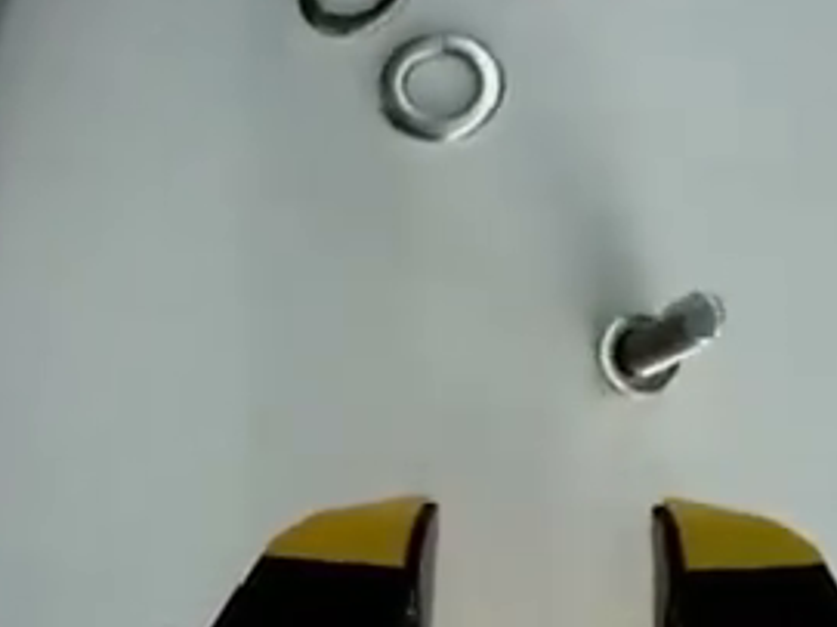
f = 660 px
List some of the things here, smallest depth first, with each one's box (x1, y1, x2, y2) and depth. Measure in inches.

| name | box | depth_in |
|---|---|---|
| silver metal bolt | [599, 293, 726, 395] | 5.7 |
| silver metal washer | [380, 34, 503, 142] | 7.1 |

